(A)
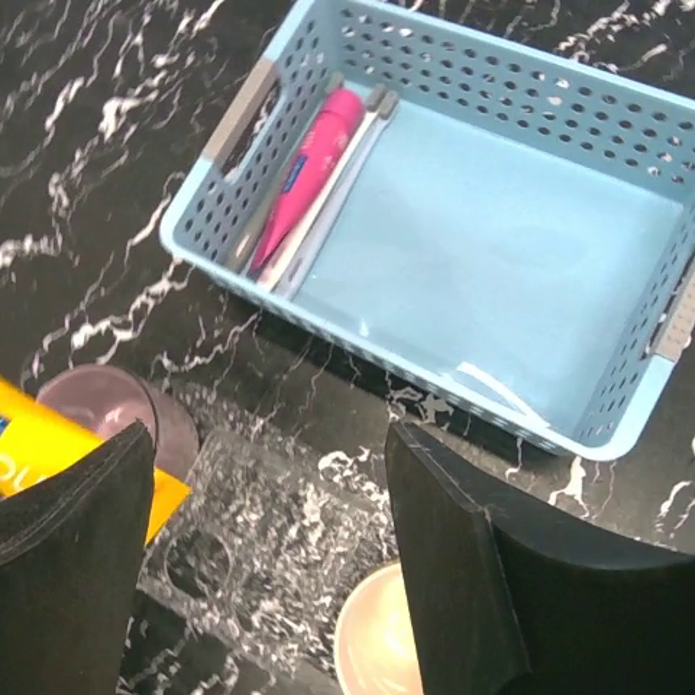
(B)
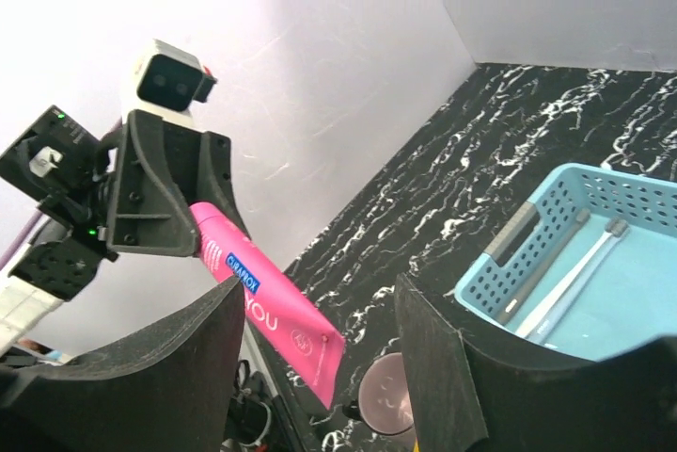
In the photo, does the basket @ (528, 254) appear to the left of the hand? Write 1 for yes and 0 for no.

0

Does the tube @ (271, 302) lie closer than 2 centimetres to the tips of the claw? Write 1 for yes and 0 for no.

0

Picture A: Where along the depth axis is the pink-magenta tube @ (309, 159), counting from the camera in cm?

44.4 centimetres

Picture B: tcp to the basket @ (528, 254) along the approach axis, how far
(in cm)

20.5 centimetres

